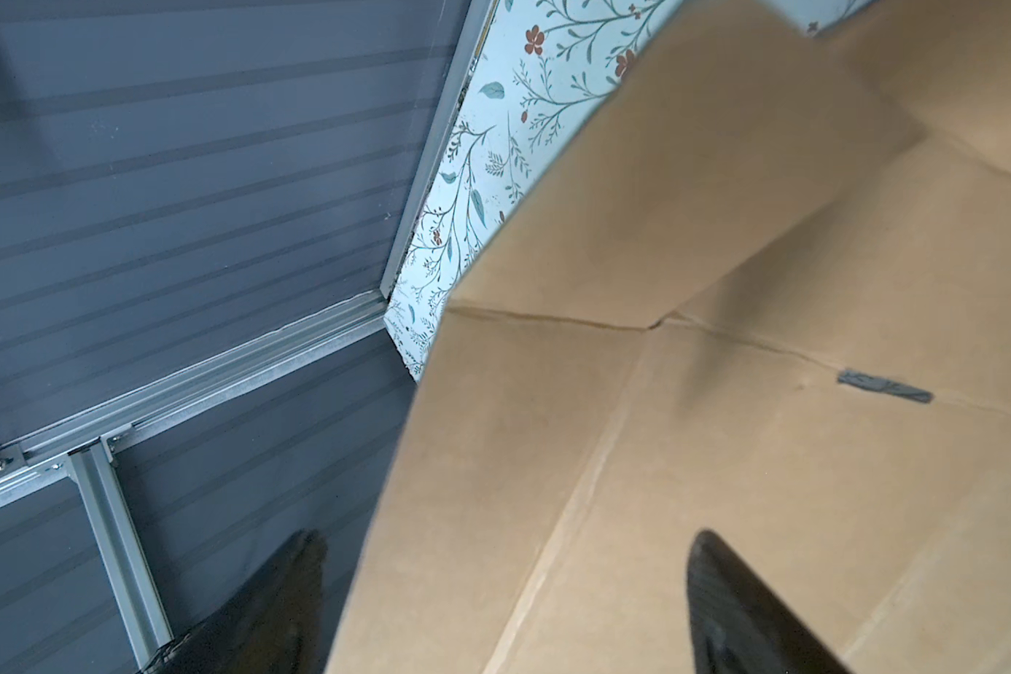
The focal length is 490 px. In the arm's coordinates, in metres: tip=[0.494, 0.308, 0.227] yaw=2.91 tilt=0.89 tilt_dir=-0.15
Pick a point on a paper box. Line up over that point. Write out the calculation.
Paper box: at (776, 455)
Going straight down, the gripper lands at: (895, 243)
Error right in the picture ≈ 0.016 m (measured parallel to the ground, though from here the point appears left of the landing spot)
Error up in the picture ≈ -0.016 m
Picture right, in the arm's axes = (cos(yaw), sin(yaw)) = (cos(2.91), sin(2.91)) = (-0.973, 0.230)
Picture up, in the arm's axes = (-sin(yaw), cos(yaw)) = (-0.230, -0.973)
Move = error right × picture right + error up × picture up = 0.016 × (-0.973, 0.230) + (-0.016) × (-0.230, -0.973) = (-0.012, 0.019) m
Target = tip + move = (0.494, 0.308) + (-0.012, 0.019) = (0.482, 0.327) m
Distance to move = √((-0.012)² + 0.019²) = 0.022 m
Lined up to begin with (within 0.02 m)? 0.022 ≥ 0.02, so no
